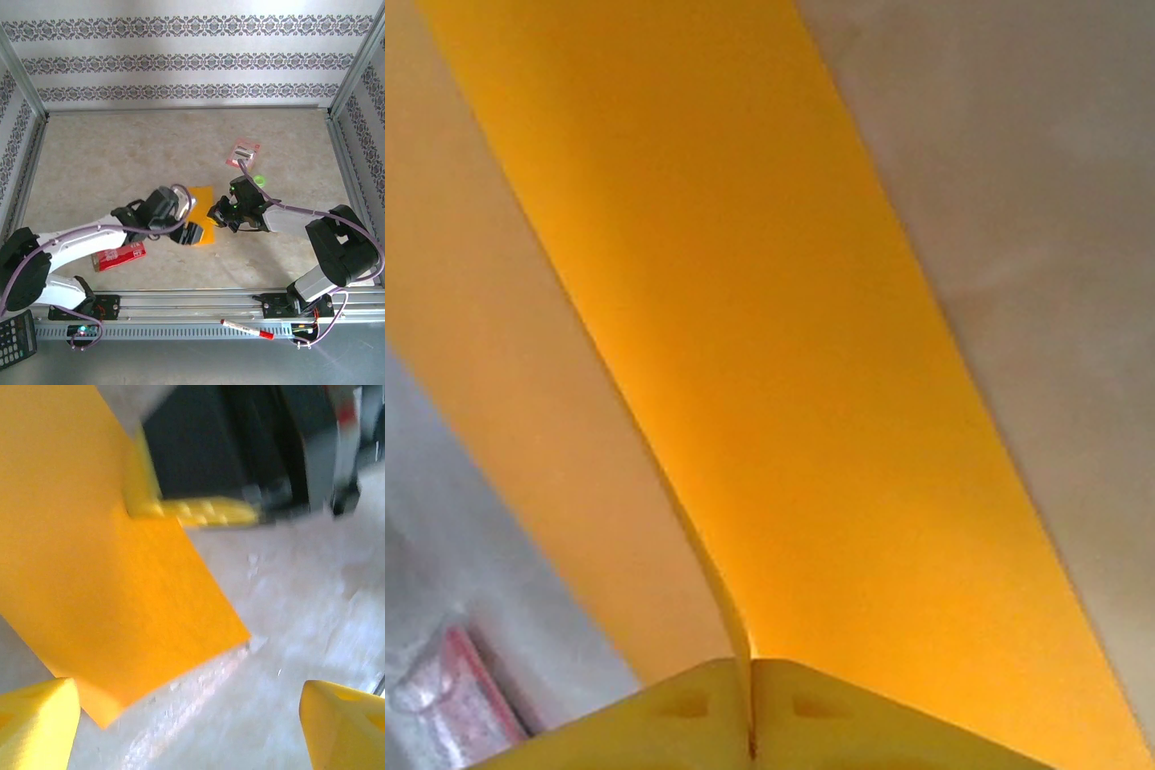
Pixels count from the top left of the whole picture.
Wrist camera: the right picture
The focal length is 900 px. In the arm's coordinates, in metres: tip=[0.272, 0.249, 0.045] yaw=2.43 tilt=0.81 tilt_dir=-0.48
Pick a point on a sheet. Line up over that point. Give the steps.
Sheet: at (696, 268)
Spot straight below the gripper: (937, 541)
Error right in the image: about -0.040 m
Error up in the image: about 0.024 m
Image right, in the arm's axes = (cos(yaw), sin(yaw)) = (cos(2.43), sin(2.43)) = (-0.757, 0.653)
Image up, in the arm's axes = (-sin(yaw), cos(yaw)) = (-0.653, -0.757)
Move = error right * image right + error up * image up = -0.040 * (-0.757, 0.653) + 0.024 * (-0.653, -0.757) = (0.015, -0.044) m
Goal = tip + move = (0.272, 0.249) + (0.015, -0.044) = (0.287, 0.205) m
Distance to move = sqrt(0.015^2 + (-0.044)^2) = 0.046 m
Lined up before moving (within 0.02 m)? 0.046 >= 0.02, so no
